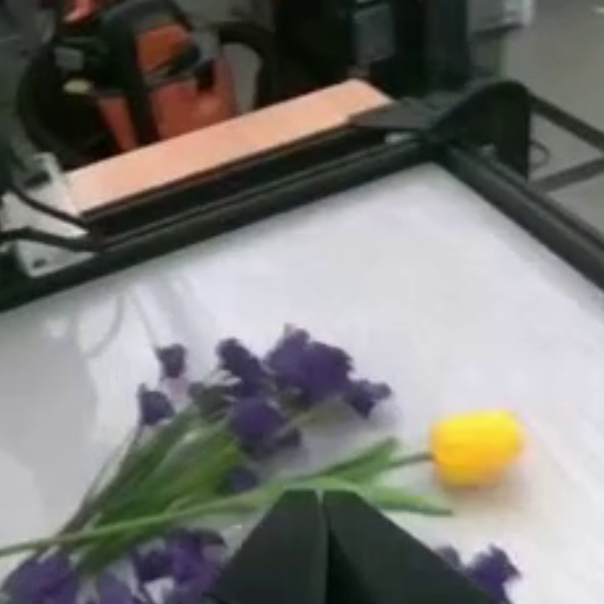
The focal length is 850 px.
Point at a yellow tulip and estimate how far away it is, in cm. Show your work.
Location: (479, 437)
Opposite edges: (431, 447), (521, 447)
Apparent size = 521 - 431 = 90 px
True size ≈ 4.3 cm
Distance from the camera = focal length × true size / apparent size = 850 × 4.3 / 90 = 40.6 cm
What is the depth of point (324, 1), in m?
2.094
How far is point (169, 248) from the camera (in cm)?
63.5
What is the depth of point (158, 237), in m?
0.631
